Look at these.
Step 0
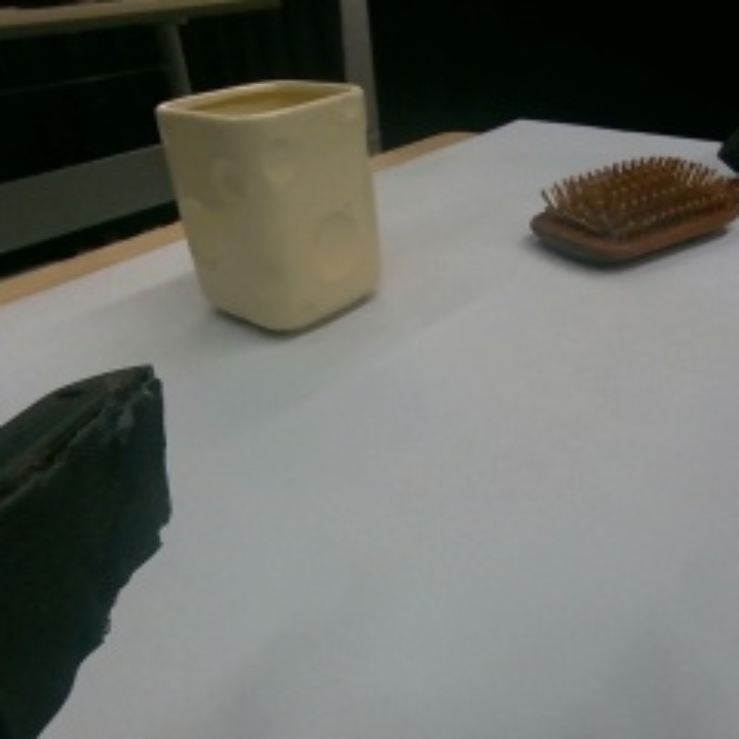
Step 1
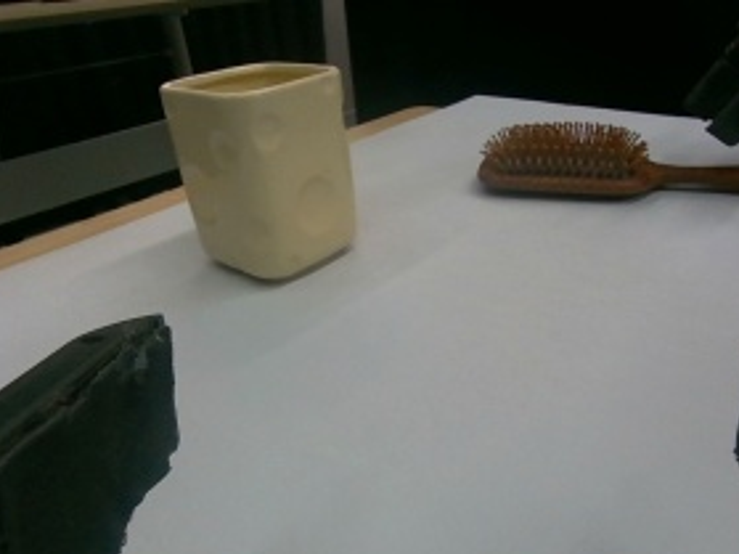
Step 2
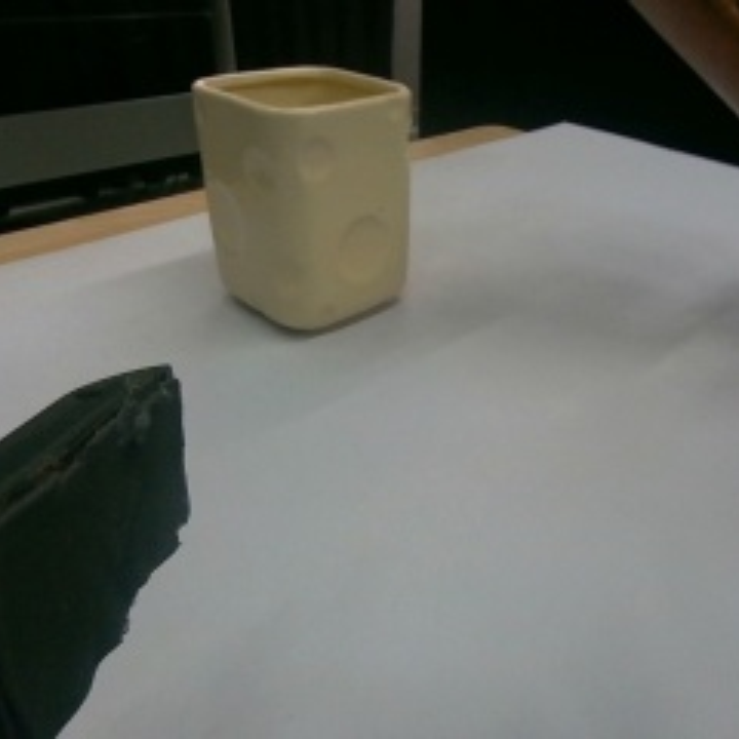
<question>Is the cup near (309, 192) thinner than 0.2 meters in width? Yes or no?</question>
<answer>Yes.</answer>
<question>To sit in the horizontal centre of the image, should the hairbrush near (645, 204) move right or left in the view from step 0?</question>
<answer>left</answer>
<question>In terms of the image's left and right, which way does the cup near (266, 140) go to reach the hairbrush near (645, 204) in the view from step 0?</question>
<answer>right</answer>
